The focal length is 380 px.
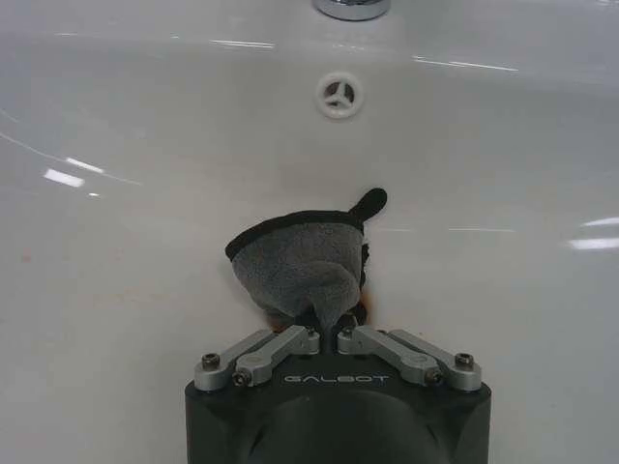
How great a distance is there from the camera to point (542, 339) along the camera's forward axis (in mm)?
230

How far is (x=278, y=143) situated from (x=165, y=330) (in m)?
0.136

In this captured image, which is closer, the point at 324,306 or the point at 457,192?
the point at 324,306

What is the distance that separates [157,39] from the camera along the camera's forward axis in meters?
0.206

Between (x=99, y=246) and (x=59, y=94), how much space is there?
95 millimetres

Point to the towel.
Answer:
[299, 265]

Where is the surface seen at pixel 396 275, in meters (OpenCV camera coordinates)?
(0.060, 0.027, 0.251)

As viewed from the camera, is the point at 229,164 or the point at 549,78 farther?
the point at 229,164

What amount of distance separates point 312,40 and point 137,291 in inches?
7.30

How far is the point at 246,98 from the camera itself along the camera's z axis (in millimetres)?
221

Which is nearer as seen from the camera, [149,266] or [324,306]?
[324,306]

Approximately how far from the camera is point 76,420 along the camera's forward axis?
204mm

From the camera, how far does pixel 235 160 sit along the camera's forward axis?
246mm

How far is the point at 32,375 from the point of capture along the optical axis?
215 mm

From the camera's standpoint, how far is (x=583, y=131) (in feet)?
0.682

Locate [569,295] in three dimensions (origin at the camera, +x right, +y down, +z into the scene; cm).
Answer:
(16.4, 3.8, 23.3)

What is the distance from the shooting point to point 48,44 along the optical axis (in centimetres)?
21.1

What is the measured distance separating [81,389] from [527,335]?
0.266 m
